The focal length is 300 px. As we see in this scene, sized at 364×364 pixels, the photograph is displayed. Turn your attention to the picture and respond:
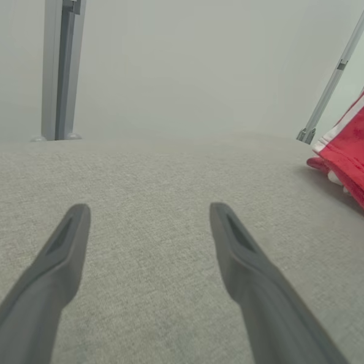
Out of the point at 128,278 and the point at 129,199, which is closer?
the point at 128,278

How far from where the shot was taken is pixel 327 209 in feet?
1.020

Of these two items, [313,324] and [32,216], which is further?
[32,216]

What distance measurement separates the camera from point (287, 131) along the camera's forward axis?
112.1 cm

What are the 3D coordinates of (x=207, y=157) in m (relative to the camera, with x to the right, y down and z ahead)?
(0.028, -0.027, 0.351)

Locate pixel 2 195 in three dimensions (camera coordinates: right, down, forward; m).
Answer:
(-0.123, 0.010, 0.198)

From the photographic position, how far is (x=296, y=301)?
0.069 metres

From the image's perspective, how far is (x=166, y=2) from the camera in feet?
1.896

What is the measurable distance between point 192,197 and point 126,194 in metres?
0.056

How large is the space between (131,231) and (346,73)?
118.9 cm

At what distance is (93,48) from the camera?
540mm

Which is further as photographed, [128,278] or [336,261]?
[336,261]

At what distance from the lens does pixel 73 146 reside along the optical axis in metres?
0.295

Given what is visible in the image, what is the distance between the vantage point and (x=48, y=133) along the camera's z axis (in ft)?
1.858

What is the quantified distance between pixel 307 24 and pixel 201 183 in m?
0.812

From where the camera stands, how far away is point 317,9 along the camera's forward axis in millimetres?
857

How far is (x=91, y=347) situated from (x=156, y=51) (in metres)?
0.605
